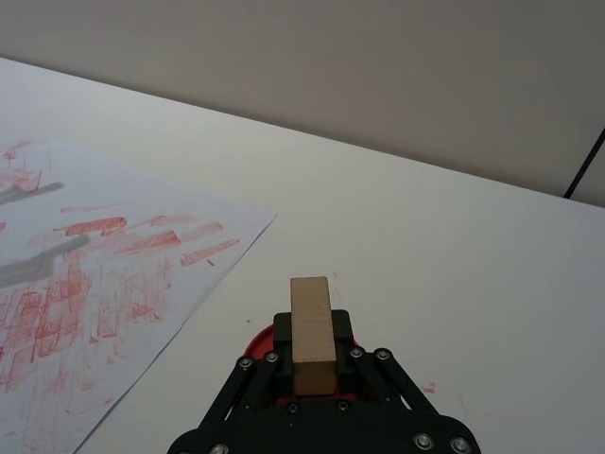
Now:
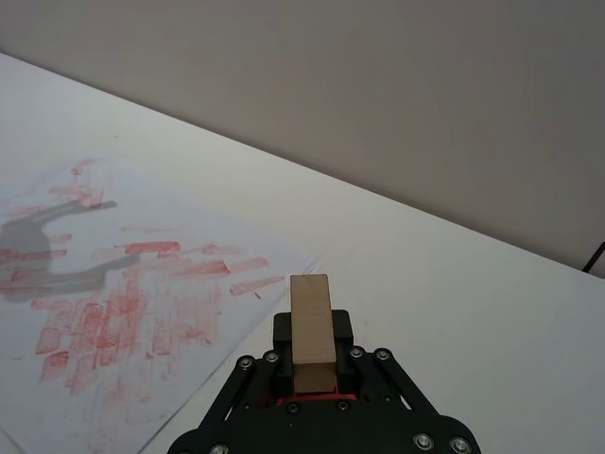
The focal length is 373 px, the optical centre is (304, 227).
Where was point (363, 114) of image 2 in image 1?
[314, 56]
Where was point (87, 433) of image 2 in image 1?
[23, 431]
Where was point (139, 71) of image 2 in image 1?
[72, 39]
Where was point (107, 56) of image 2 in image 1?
[34, 26]
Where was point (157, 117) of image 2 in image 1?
[100, 89]
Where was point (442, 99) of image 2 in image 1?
[396, 27]
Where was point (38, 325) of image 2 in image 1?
out of view
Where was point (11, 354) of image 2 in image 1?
out of view
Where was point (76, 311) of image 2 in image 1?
[11, 303]
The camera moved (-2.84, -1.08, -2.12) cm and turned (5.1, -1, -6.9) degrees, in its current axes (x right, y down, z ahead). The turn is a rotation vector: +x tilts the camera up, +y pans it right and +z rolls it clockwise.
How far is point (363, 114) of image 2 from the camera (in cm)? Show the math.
In image 1: (314, 56)
Lens distortion: small
With the camera's turn undone = (314, 56) rotated by (-5.1, 1, 6.9) degrees = (338, 97)
Parallax in x = 338 - 363 = -25 px
Pixels from centre = 338 - 304 = 34 px
Depth = (focal length * move right - pixels from centre * move ahead) / parallax = (373 * (-2.84) - 34 * (-2.12)) / (-25) = (-1059.32 - (-72.08)) / (-25) = -987.24 / (-25) = 39.5 cm
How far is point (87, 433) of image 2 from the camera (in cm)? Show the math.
In image 1: (23, 431)
Lens distortion: small
With the camera's turn undone = (23, 431) rotated by (-5.1, 1, 6.9) degrees = (-6, 436)
Parallax in x = -6 - 87 = -93 px
Pixels from centre = -6 - 304 = -310 px
Depth = (focal length * move right - pixels from centre * move ahead) / parallax = (373 * (-2.84) - (-310) * (-2.12)) / (-93) = (-1059.32 - 657.2) / (-93) = -1716.52 / (-93) = 18.5 cm
